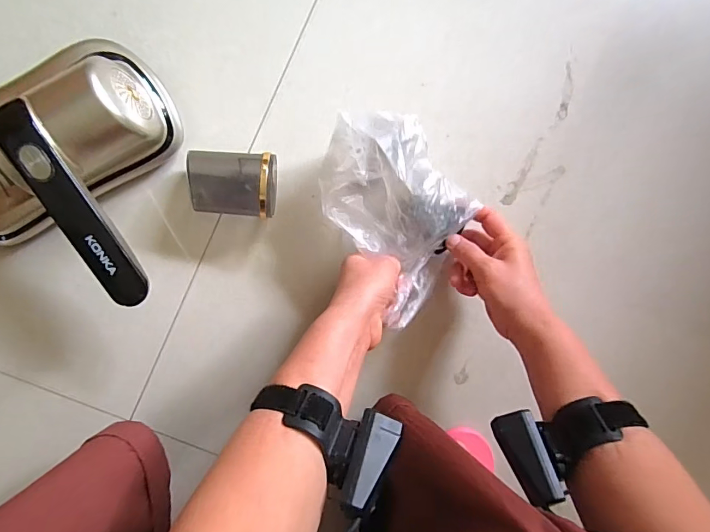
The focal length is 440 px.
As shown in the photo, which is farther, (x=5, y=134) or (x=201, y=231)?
(x=201, y=231)

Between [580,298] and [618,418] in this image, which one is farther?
[580,298]

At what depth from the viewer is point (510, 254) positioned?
428 millimetres

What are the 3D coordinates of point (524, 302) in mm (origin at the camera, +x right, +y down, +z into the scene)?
(150, 32, 400)

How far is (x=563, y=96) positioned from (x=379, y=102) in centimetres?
21.2

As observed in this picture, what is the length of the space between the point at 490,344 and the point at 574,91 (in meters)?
0.305

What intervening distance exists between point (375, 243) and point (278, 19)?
259mm

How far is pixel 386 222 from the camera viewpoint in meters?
0.442

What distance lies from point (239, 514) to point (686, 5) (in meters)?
0.685

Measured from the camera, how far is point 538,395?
39.7 centimetres

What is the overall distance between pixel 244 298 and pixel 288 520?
0.264 m

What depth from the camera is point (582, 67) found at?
0.512 metres

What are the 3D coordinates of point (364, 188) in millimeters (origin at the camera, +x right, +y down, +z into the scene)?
(9, -78, 443)

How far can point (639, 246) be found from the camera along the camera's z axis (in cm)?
55.2

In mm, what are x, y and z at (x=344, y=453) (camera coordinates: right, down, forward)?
(-8, 130, 303)

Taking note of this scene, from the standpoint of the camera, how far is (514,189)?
516mm

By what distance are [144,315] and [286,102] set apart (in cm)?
27.8

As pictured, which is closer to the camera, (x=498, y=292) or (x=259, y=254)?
(x=498, y=292)

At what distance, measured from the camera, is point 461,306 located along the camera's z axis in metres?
0.519

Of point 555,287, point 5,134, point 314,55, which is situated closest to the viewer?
point 5,134

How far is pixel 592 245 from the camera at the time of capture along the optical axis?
1.780ft

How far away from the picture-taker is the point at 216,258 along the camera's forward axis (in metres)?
0.476

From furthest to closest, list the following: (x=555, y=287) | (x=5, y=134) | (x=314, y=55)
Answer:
(x=555, y=287) > (x=314, y=55) > (x=5, y=134)
